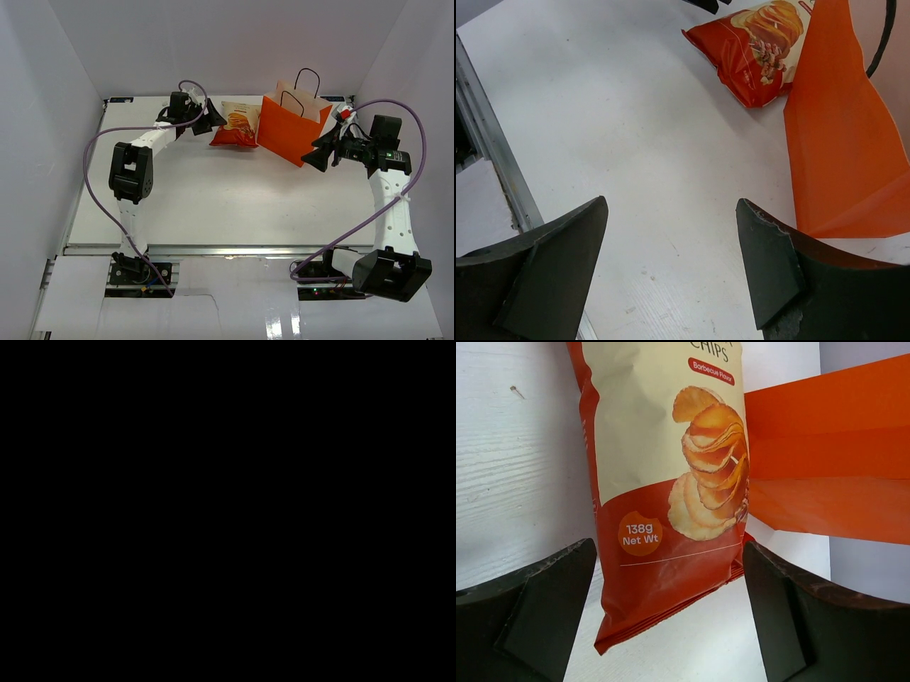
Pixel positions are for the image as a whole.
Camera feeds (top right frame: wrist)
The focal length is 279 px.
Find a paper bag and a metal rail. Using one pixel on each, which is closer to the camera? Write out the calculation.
Paper bag: at (839, 142), depth ≈ 22.3 cm
Metal rail: at (491, 156), depth ≈ 52.4 cm
Comparison: 22.3 < 52.4
Answer: paper bag
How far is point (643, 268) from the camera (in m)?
0.404
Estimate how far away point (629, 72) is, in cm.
53.7
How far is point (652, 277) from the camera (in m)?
0.397
